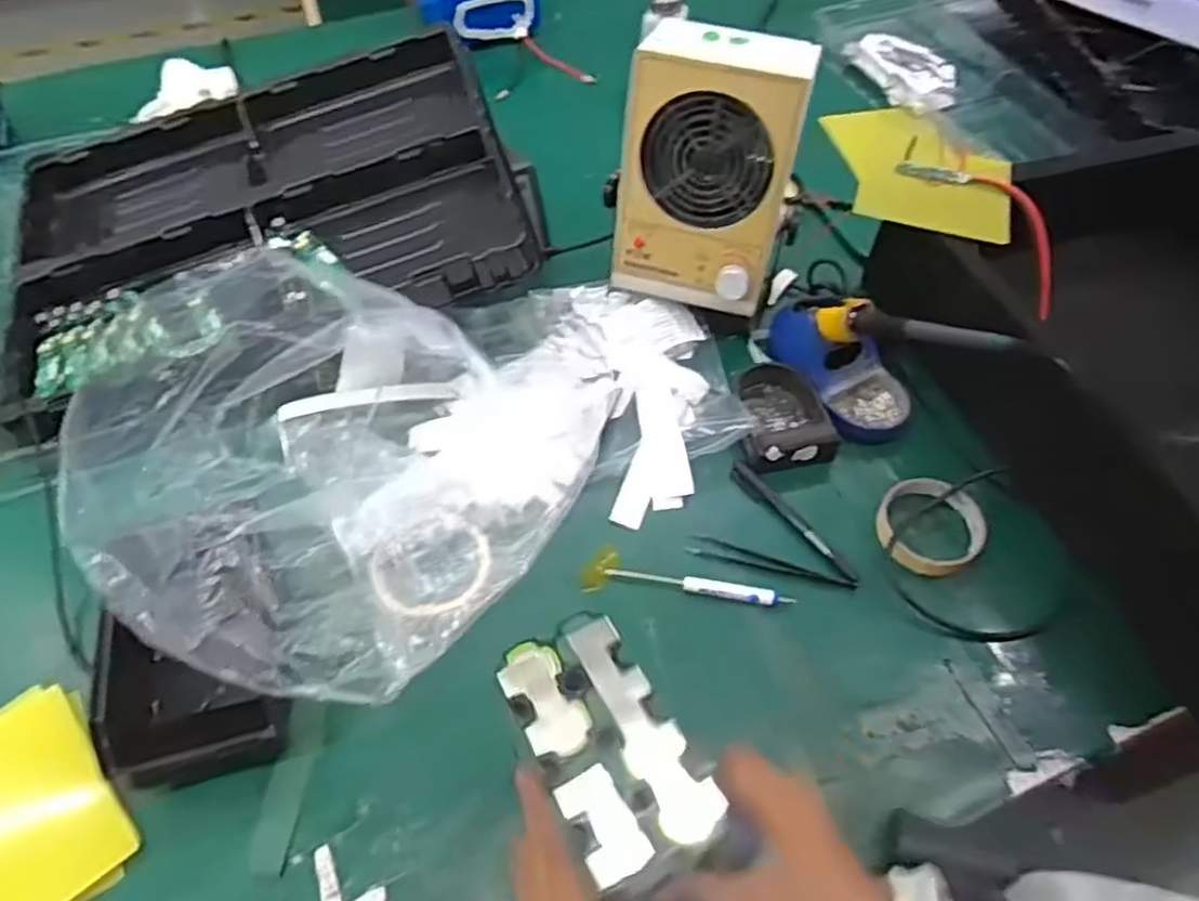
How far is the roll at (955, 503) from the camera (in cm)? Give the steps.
Opposite edges: (874, 527), (988, 527)
Real span across the view: about 9.5 cm
Apparent span = 988 - 874 = 114 px
Focal length: about 780 px
Depth = focal length * real span / apparent span = 780 * 9.5 / 114 = 65.0 cm
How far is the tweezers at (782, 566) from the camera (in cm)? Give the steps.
Opposite edges: (689, 545), (857, 586)
Real span across the view: about 14.0 cm
Apparent span = sqrt((857 - 689)^2 + (586 - 545)^2) = 173 px
Depth = focal length * real span / apparent span = 780 * 14.0 / 173 = 63.1 cm
